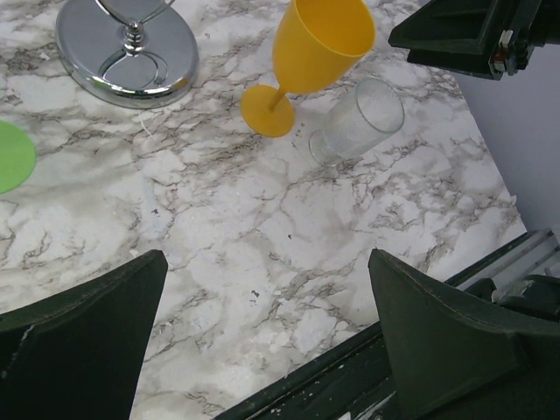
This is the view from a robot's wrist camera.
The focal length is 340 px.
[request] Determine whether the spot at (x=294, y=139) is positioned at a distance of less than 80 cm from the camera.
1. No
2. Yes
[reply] 2
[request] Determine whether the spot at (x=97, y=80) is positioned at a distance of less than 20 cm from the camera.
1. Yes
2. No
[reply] 2
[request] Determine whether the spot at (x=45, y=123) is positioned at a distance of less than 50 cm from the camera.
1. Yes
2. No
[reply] 1
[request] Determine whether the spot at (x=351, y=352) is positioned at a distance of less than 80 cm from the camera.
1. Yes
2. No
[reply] 1
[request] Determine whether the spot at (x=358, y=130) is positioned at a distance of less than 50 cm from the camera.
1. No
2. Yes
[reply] 2
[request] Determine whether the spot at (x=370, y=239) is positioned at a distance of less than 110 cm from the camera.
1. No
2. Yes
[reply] 2
